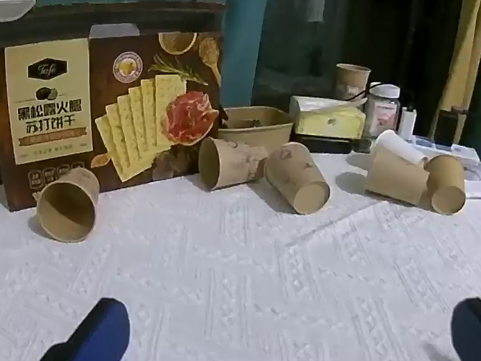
If claim one is that the brown paper cup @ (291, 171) is narrower than the cracker box @ (110, 89) and claim two is that the brown paper cup is wider than the cracker box @ (110, 89), which is mistaken, claim one or claim two? Answer: claim two
If you stood in front of the camera looking at it, would the cracker box @ (110, 89) be on your right? Answer: yes
Should I tell someone to clear more table space for the cracker box @ (110, 89) than for the brown paper cup? Answer: yes
